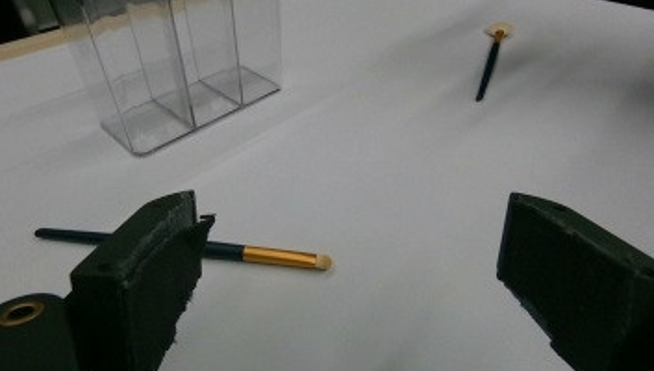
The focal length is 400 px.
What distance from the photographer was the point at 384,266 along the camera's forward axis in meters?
0.199

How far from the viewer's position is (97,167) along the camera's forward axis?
0.241m

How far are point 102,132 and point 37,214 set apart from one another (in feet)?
0.253

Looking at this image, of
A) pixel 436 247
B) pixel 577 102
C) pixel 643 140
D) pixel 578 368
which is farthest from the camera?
pixel 577 102

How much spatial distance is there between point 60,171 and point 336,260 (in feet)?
0.578

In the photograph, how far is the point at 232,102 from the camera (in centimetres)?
28.5

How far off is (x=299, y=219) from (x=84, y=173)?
135mm

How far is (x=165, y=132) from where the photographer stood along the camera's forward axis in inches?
10.04

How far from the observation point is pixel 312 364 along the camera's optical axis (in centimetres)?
16.1

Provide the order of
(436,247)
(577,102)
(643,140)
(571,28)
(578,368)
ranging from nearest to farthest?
(578,368) → (436,247) → (643,140) → (577,102) → (571,28)

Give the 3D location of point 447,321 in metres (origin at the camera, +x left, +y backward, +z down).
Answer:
(-0.053, -0.178, 0.060)

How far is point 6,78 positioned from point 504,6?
0.518m

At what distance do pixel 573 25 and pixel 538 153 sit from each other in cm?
26.7

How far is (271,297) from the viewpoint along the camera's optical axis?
0.182 meters

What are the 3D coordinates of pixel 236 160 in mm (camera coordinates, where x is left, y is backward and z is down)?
(57, -252, -16)

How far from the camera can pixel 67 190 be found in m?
0.225

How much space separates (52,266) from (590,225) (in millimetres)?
215

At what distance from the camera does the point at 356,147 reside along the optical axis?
0.268 m

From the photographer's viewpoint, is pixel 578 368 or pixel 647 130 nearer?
pixel 578 368

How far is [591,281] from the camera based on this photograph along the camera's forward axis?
7.3cm

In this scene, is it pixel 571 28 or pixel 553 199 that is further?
pixel 571 28

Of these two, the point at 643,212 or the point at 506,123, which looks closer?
the point at 643,212

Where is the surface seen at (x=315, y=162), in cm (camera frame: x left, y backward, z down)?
(0.7, -25.5, -1.5)
